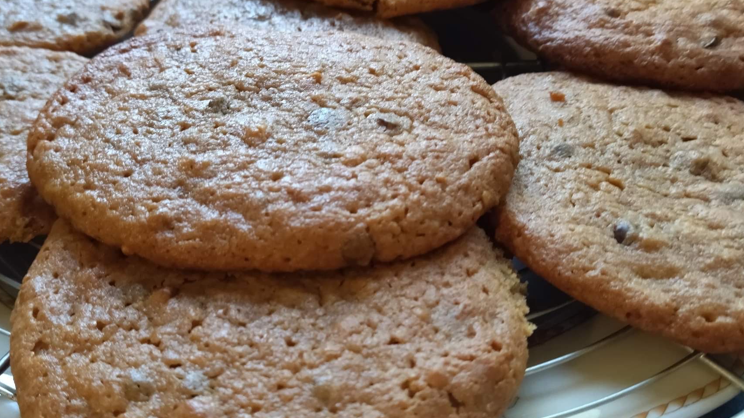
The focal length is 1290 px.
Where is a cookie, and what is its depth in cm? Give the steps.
Position in the image: (263, 377)
Endpoints: (17, 385), (523, 370)
Size in the image = √((523 − 17)² + (385 − 370)²) = 506 px
True size ≈ 10.6 cm
Depth = focal length × true size ÷ size in the image = 1290 × 10.6 ÷ 506 = 27.0 cm
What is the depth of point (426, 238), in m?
0.285
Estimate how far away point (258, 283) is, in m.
0.285
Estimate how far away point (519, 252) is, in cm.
29.5
